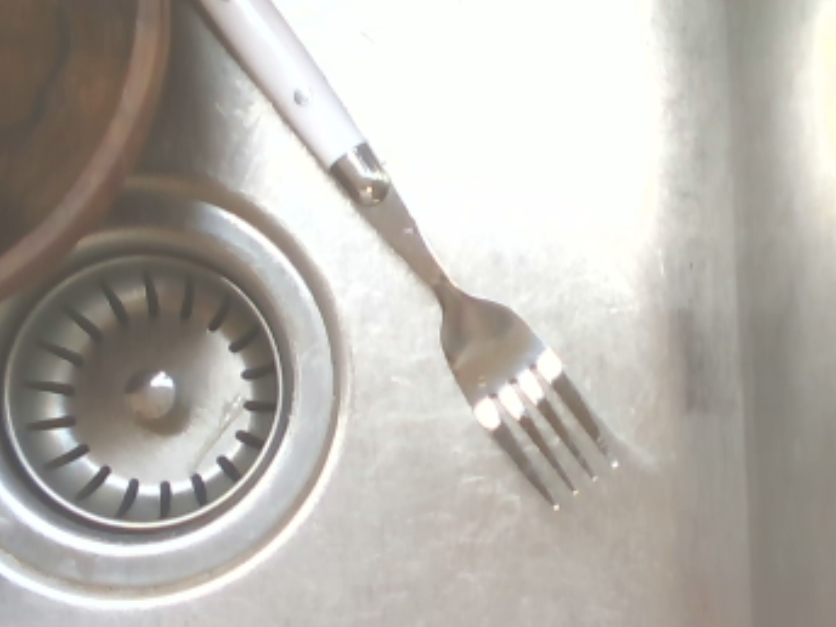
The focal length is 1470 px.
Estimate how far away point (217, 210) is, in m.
0.42
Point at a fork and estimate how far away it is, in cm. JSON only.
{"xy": [511, 377], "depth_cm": 41.4}
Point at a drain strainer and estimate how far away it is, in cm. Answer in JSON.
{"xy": [144, 380], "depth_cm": 42.8}
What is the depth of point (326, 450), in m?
0.42
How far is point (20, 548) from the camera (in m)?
0.41
